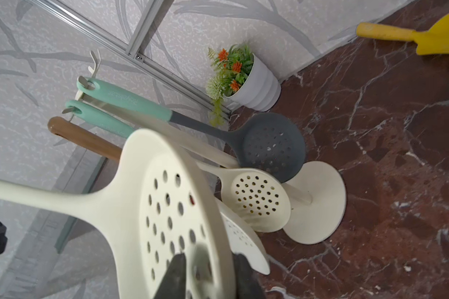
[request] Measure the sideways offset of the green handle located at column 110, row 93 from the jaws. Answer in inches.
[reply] My estimate is 4.4 inches left.
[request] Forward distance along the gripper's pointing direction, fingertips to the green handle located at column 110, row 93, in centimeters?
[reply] Roughly 20.2 centimeters ahead of the tips.
